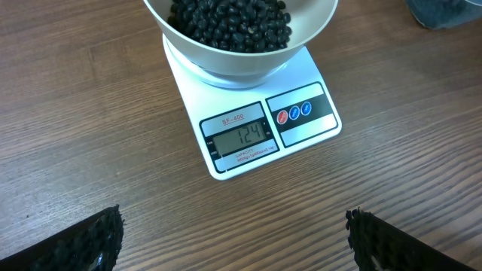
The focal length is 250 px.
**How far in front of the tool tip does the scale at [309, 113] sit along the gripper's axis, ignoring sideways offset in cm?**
About 17.5 cm.

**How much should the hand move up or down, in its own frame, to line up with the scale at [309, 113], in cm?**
Down by 2.1 cm.

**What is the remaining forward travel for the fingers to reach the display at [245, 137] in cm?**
About 15.0 cm.

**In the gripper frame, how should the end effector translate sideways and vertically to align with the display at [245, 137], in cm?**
Right by 0.4 cm and down by 3.7 cm.

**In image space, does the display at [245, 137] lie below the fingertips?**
No.

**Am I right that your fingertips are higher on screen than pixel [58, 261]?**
Yes.

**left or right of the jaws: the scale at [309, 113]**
Right.

